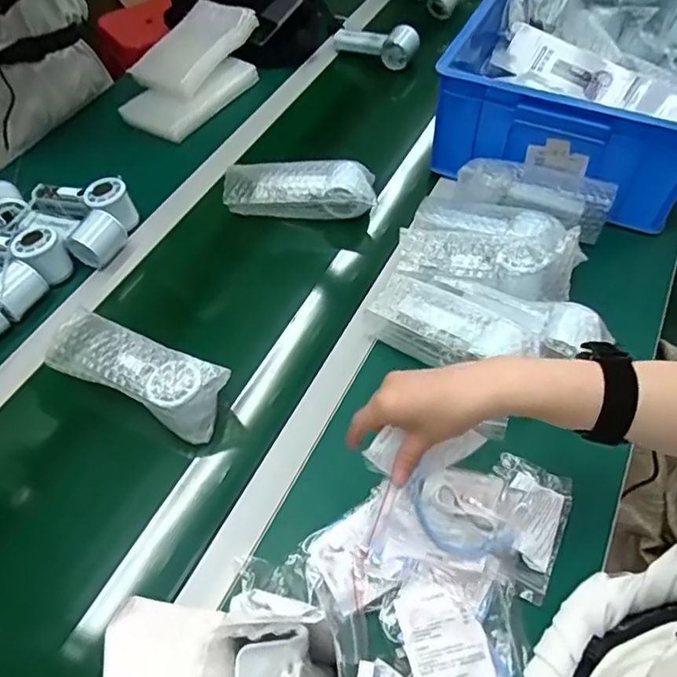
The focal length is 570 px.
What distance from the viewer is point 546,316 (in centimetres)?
61.4

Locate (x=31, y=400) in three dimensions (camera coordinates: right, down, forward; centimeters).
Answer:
(-43.8, 8.9, 81.1)

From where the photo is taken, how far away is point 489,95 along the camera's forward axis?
2.361 feet

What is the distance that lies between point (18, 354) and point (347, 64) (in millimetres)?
749

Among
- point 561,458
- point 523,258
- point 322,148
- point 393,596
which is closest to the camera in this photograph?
point 393,596

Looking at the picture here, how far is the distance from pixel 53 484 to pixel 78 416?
4.03 inches

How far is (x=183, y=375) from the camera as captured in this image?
588mm

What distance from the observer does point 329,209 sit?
79.7 cm

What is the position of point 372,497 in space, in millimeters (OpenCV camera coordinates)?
(34, 157, 560)

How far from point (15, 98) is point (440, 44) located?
0.777 m

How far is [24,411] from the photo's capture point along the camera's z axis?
2.631ft

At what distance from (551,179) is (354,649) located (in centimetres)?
59.4

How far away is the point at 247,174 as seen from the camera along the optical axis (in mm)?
795

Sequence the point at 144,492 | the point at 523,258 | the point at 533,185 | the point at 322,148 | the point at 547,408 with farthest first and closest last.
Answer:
the point at 322,148, the point at 144,492, the point at 533,185, the point at 523,258, the point at 547,408

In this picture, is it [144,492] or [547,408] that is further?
[144,492]

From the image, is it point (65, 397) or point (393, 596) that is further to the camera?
point (65, 397)

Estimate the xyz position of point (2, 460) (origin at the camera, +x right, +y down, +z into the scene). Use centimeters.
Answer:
(-45.2, 16.4, 76.5)

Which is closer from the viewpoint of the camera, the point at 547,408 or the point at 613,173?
the point at 547,408

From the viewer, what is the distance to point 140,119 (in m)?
0.932

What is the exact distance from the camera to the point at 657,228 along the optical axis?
2.477ft

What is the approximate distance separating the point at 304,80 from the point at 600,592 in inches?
36.07

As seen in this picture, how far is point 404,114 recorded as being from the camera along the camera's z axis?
111.6 centimetres

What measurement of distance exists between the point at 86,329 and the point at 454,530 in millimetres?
436
